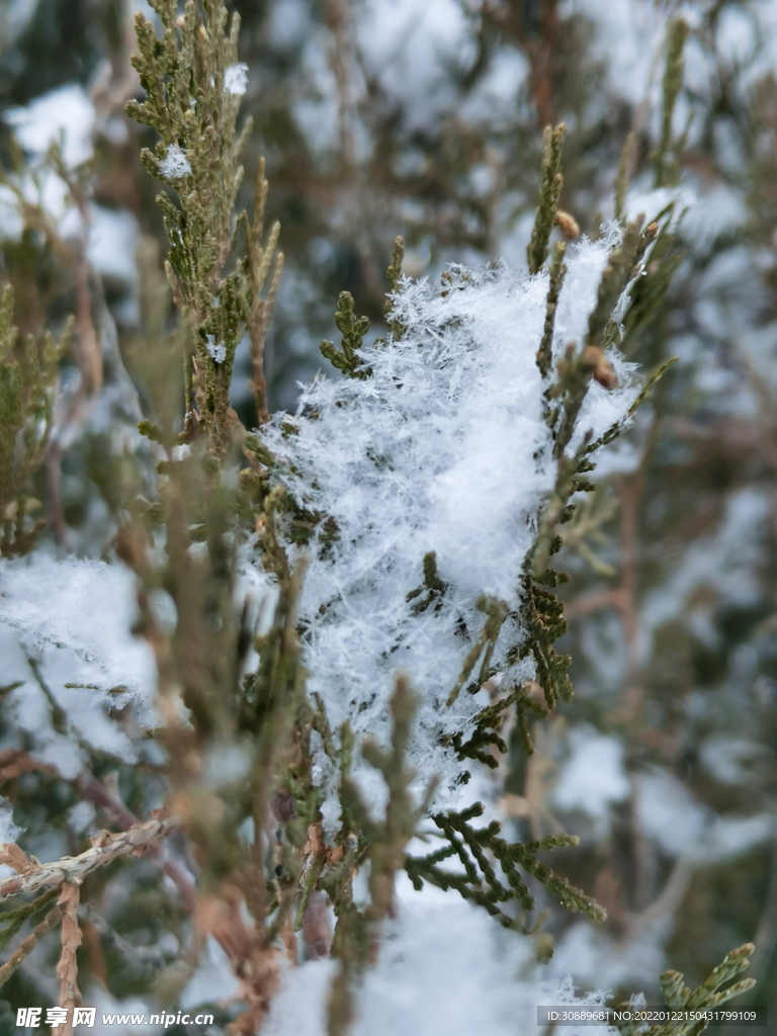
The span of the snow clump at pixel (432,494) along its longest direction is 7 cm.
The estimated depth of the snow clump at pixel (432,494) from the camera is 10 cm.
